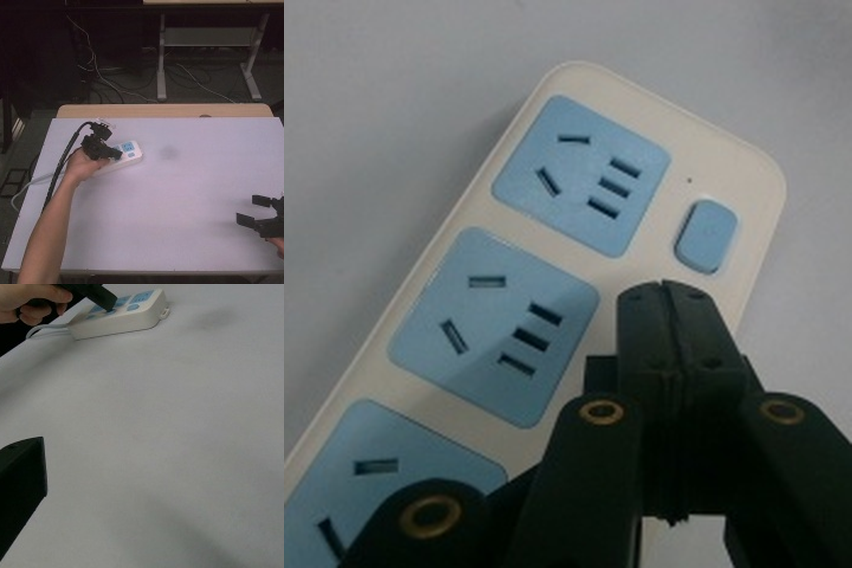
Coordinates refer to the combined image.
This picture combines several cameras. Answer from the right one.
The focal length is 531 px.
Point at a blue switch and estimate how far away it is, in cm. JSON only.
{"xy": [707, 232], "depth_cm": 12.8}
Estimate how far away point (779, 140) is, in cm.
17.9
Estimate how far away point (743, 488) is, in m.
0.071
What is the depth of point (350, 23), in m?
0.163
